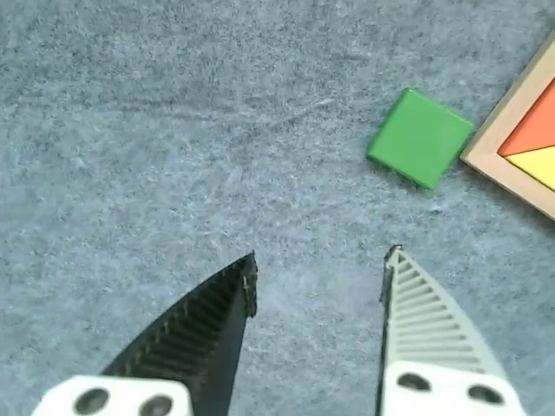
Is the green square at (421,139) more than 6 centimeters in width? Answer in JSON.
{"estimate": false}
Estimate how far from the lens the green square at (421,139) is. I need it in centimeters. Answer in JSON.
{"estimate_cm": 17.7}
